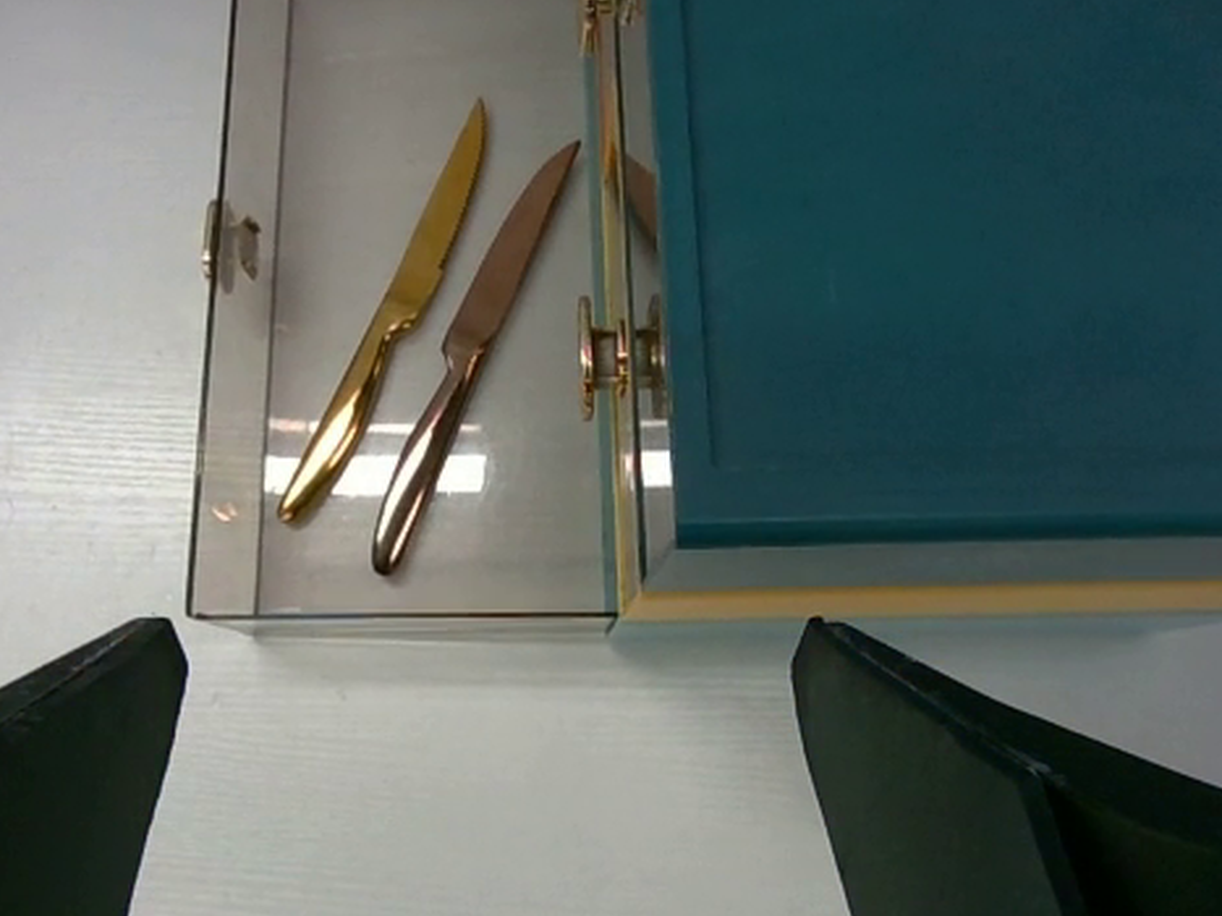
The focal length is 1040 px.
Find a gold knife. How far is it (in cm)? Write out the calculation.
Location: (417, 278)
Endpoints: (297, 518), (483, 140)
Apparent size = √((483 − 297)² + (518 − 140)²) = 421 px
Actual size ≈ 19.5 cm
Distance from the camera = focal length × actual size ÷ apparent size = 1040 × 19.5 ÷ 421 = 48.2 cm
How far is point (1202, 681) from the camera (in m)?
0.413
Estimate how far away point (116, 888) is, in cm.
12.6
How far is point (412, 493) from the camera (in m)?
0.445
